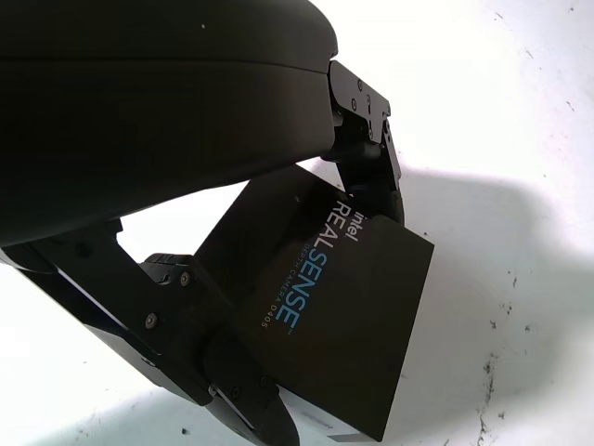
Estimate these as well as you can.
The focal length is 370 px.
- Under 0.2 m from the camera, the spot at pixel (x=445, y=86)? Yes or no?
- no
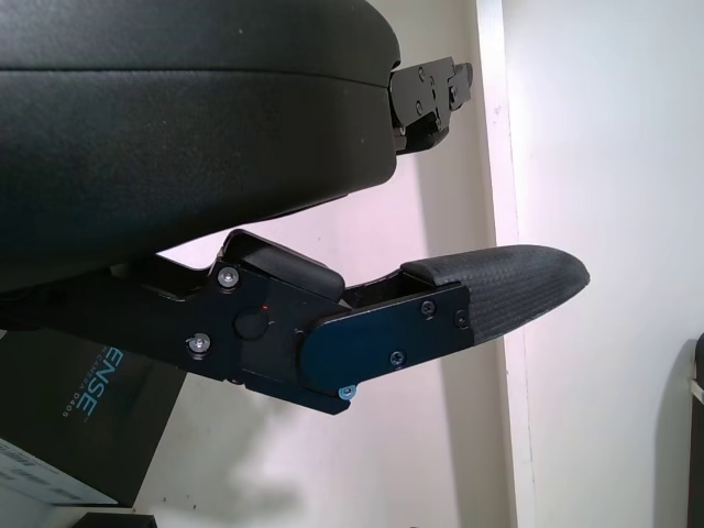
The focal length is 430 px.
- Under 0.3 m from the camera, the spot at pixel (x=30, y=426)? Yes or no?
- yes
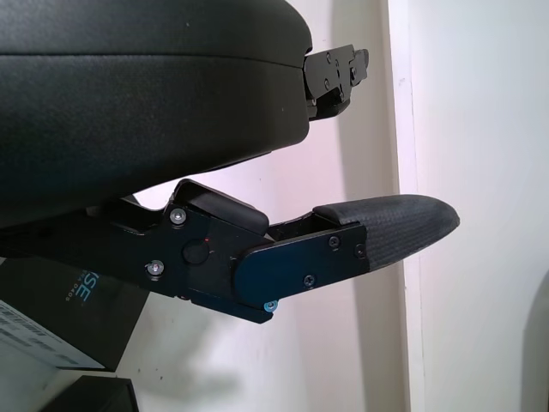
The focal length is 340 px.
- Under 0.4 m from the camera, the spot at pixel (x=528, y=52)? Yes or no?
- no
